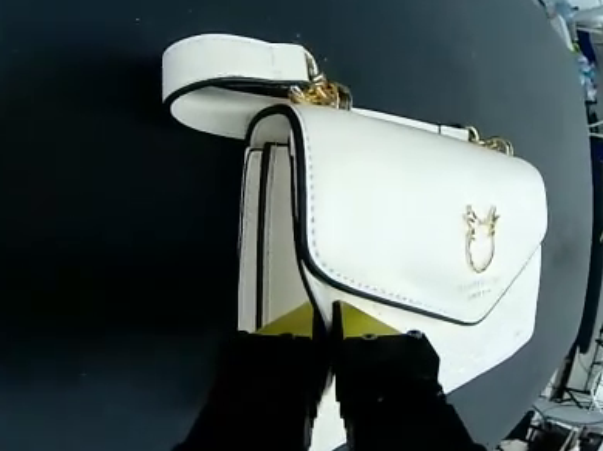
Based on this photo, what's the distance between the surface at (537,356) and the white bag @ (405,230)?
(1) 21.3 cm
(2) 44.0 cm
2
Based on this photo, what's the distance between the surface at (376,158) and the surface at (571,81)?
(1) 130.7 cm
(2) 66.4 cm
2
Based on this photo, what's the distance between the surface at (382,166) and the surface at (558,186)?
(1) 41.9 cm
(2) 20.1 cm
1
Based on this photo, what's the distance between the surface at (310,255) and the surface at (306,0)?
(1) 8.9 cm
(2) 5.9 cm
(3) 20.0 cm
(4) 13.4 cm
4
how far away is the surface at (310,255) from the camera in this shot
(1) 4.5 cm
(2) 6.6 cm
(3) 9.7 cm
3
